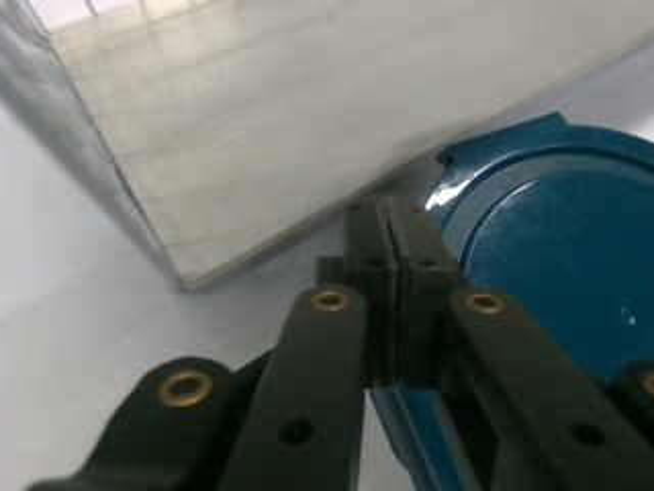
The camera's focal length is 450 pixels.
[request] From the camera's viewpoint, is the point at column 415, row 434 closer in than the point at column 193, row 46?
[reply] Yes
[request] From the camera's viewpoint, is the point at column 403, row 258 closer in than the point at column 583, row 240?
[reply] Yes
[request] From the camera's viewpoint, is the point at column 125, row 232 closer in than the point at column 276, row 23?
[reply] Yes
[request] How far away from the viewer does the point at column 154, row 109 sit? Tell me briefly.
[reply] Depth: 215 millimeters.
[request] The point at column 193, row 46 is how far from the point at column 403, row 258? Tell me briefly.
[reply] Approximately 194 millimeters.
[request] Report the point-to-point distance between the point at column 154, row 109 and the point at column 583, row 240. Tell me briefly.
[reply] Around 192 millimeters.
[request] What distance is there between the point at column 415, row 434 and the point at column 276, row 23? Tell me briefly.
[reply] That's roughly 217 millimeters.
